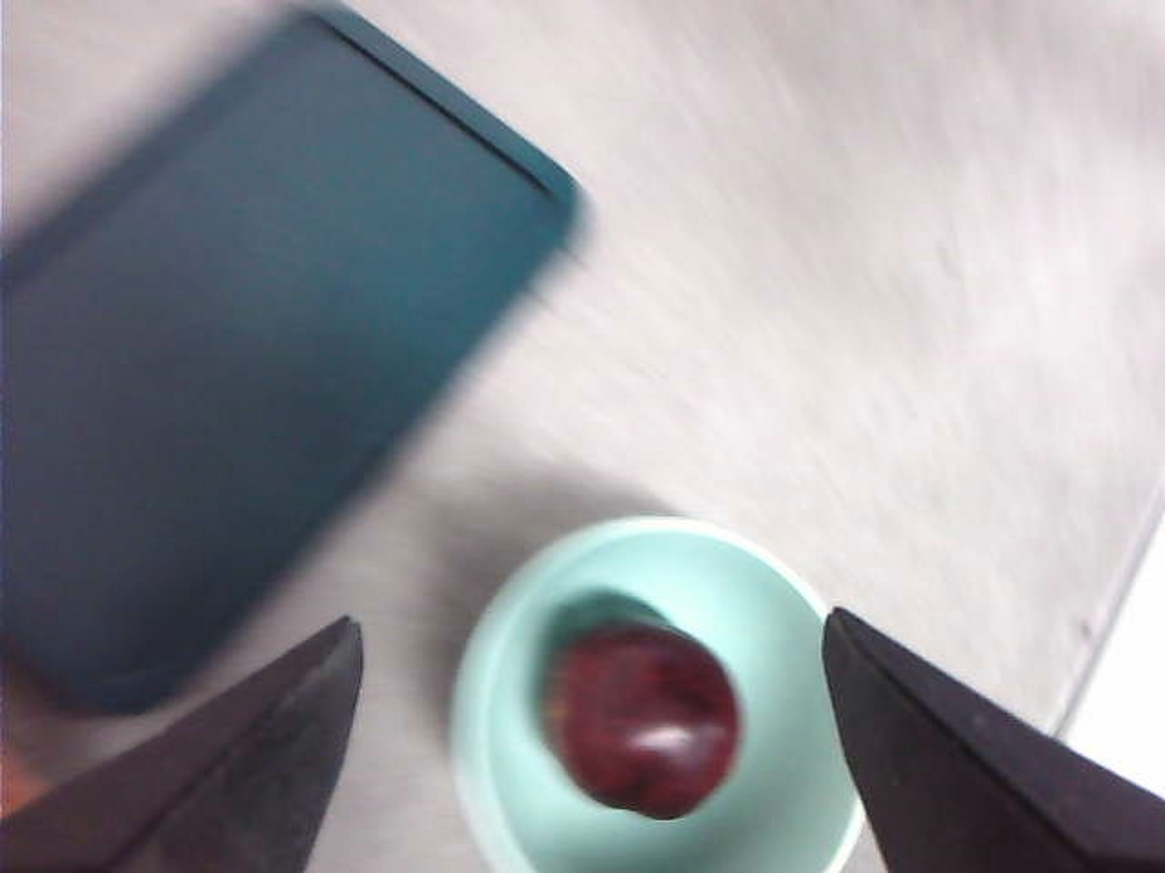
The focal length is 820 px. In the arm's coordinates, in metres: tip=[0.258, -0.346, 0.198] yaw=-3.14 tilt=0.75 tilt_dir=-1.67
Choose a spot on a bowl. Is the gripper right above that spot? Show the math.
Bowl: at (774, 610)
Where the gripper would land: (558, 705)
Offset right in the picture ≈ 0.070 m
Offset up in the picture ≈ 0.031 m
Picture right, in the arm's axes = (cos(yaw), sin(yaw)) = (cos(-3.14), sin(-3.14)) = (-1.000, -0.002)
Picture up, in the arm's axes = (-sin(yaw), cos(yaw)) = (0.002, -1.000)
Move = offset right × picture right + offset up × picture up = 0.070 × (-1.000, -0.002) + 0.031 × (0.002, -1.000) = (-0.070, -0.031) m
New position = tip + move = (0.258, -0.346) + (-0.070, -0.031) = (0.188, -0.377) m
Length of the move = √((-0.070)² + (-0.031)²) = 0.077 m
Lined up (within 0.02 m)? 0.077 ≥ 0.02, so no
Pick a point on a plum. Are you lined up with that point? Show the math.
Plum: at (641, 719)
Where the gripper would land: (558, 705)
Offset right in the picture ≈ 0.023 m
Offset up in the picture ≈ -0.004 m
Picture right, in the arm's axes = (cos(yaw), sin(yaw)) = (cos(-3.14), sin(-3.14)) = (-1.000, -0.002)
Picture up, in the arm's axes = (-sin(yaw), cos(yaw)) = (0.002, -1.000)
Move = offset right × picture right + offset up × picture up = 0.023 × (-1.000, -0.002) + (-0.004) × (0.002, -1.000) = (-0.023, 0.004) m
New position = tip + move = (0.258, -0.346) + (-0.023, 0.004) = (0.235, -0.342) m
Length of the move = √((-0.023)² + 0.004²) = 0.023 m
Lined up (within 0.02 m)? 0.023 ≥ 0.02, so no
